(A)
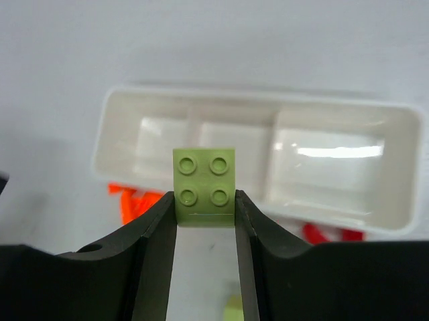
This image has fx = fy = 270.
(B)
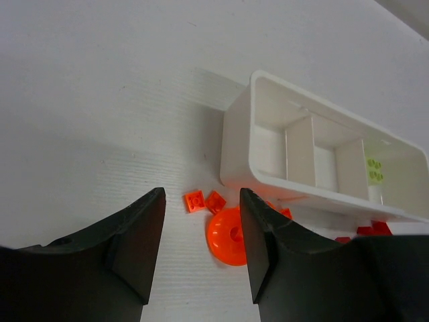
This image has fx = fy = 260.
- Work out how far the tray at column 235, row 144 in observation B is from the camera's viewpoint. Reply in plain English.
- 221 mm from the camera.
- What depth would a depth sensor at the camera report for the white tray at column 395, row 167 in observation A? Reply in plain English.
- The white tray at column 395, row 167 in observation A sits about 218 mm away.
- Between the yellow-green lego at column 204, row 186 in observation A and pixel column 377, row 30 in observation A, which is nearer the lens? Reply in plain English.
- The yellow-green lego at column 204, row 186 in observation A is nearer the lens.
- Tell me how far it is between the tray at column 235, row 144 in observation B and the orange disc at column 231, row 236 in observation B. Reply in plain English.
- My estimate is 79 mm.
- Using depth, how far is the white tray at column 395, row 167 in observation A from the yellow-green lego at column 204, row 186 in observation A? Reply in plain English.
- The distance is about 176 mm.
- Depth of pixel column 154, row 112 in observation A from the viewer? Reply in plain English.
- 303 mm from the camera.
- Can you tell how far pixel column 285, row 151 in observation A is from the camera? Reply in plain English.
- Around 270 mm.
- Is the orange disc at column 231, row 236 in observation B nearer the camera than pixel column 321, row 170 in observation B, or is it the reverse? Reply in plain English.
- The closer one is the orange disc at column 231, row 236 in observation B.
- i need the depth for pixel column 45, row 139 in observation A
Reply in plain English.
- Pixel column 45, row 139 in observation A sits about 375 mm away.
